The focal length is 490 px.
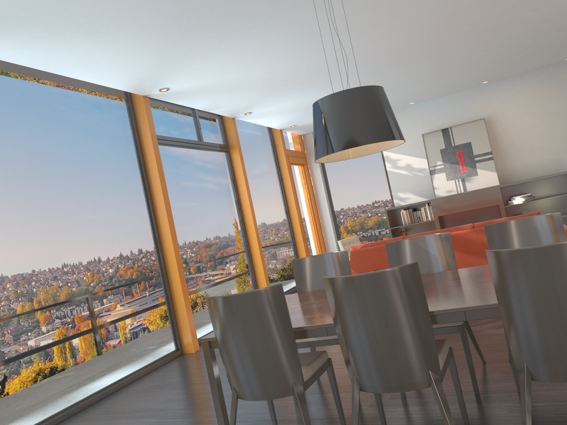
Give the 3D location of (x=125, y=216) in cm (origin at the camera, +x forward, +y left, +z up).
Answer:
(551, 177, -9)

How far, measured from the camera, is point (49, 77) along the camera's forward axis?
493cm

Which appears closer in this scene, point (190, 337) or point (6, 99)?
point (6, 99)

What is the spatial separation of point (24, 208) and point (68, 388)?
1650mm

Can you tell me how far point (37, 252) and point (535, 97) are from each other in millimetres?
8855

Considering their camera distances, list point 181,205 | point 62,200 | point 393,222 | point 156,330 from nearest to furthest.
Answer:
point 62,200
point 156,330
point 181,205
point 393,222

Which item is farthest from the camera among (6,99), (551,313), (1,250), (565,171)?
(565,171)

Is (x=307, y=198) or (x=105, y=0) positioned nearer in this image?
(x=105, y=0)

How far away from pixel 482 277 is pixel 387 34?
3604mm

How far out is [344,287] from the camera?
2.28m

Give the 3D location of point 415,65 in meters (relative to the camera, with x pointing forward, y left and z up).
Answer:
(7.16, -1.92, 2.08)

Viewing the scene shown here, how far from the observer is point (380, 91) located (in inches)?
114

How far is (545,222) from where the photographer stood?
10.8 feet

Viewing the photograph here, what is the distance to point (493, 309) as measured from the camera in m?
2.25

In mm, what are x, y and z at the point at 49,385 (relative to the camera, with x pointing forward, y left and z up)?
(4213, 2012, -1521)

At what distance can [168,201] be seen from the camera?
5.96m

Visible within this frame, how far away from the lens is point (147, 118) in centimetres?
593

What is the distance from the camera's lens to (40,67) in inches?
179

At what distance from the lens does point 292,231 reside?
31.9 ft

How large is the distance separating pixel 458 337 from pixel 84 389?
11.2 feet

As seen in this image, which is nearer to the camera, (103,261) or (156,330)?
(103,261)

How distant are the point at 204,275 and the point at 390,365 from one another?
469 cm

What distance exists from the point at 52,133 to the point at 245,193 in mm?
3575
